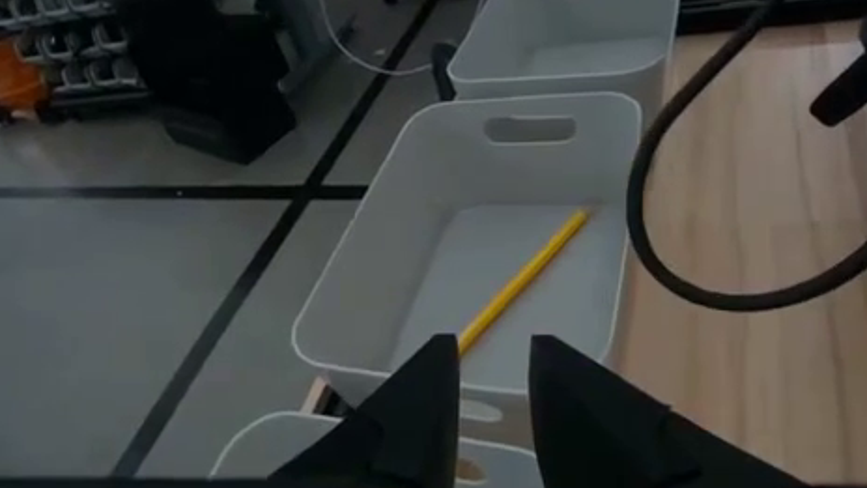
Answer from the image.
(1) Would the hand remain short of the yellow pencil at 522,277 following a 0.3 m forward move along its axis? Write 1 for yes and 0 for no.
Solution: 0
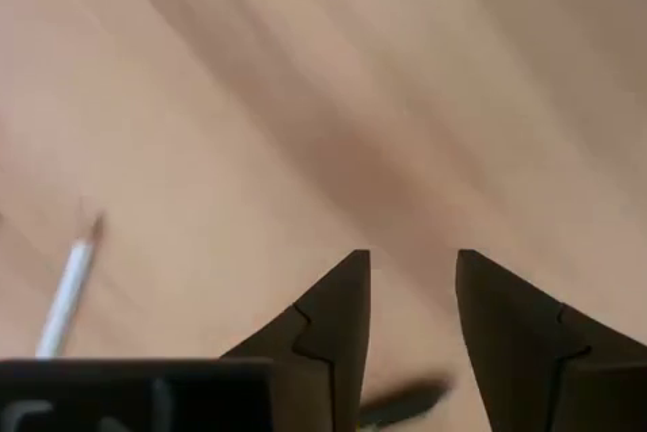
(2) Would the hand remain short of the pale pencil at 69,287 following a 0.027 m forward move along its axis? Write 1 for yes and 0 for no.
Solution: 1
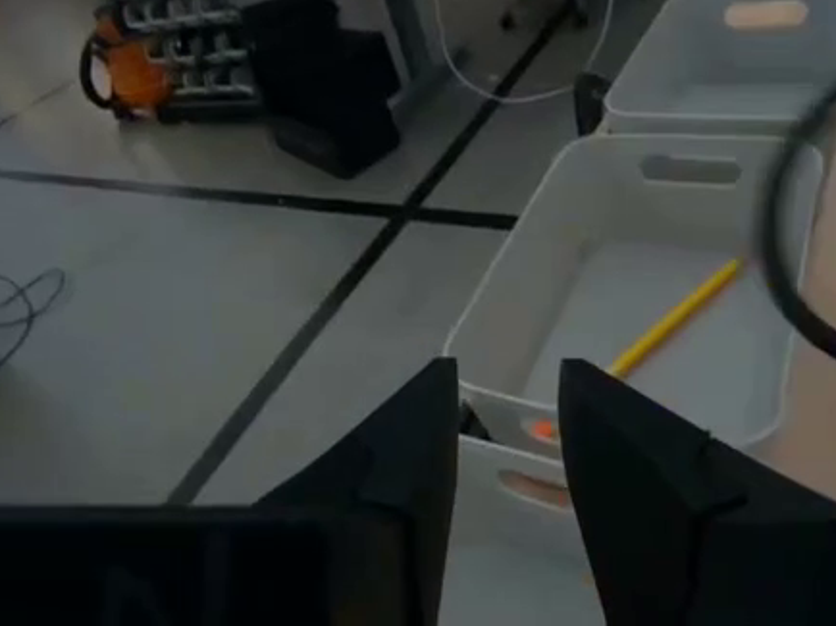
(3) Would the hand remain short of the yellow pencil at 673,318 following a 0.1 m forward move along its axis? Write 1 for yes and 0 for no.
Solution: 1
